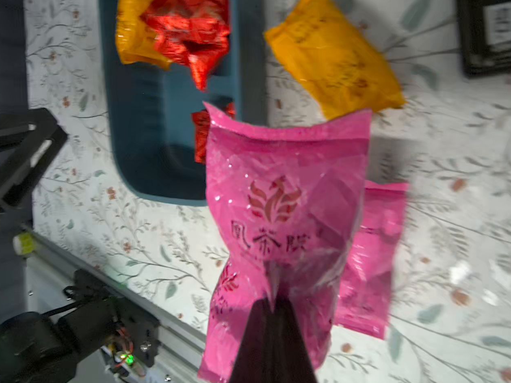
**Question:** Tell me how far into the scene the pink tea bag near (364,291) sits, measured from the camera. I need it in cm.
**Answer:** Approximately 20.2 cm.

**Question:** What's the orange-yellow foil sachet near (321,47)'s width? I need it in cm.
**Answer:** It's about 5.4 cm across.

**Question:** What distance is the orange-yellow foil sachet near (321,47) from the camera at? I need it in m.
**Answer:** Around 0.203 m.

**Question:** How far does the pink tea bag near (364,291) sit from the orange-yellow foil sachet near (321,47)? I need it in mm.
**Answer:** That's roughly 172 mm.

